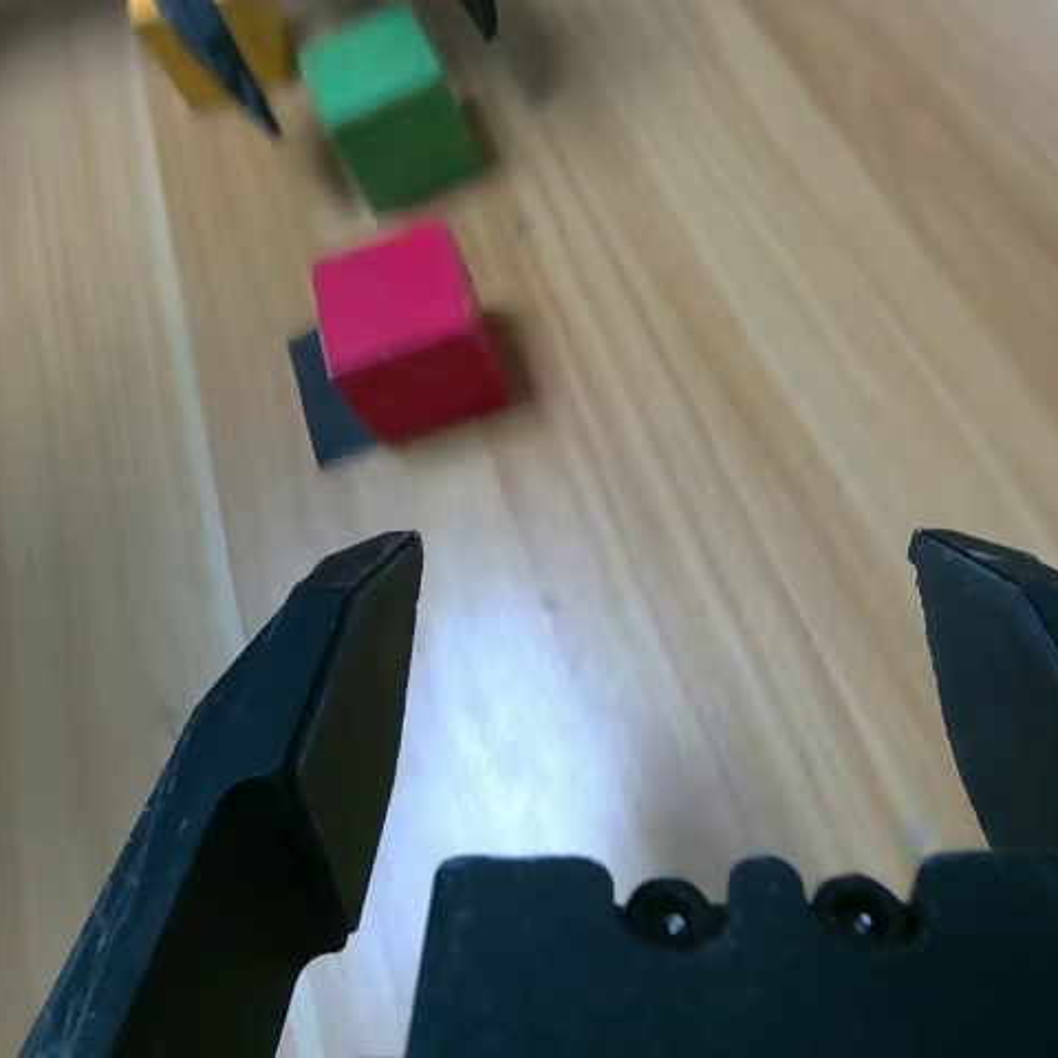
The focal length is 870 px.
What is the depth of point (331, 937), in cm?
9.0
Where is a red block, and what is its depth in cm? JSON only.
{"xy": [406, 331], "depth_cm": 21.1}
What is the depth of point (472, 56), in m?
0.30
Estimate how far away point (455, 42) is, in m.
0.31
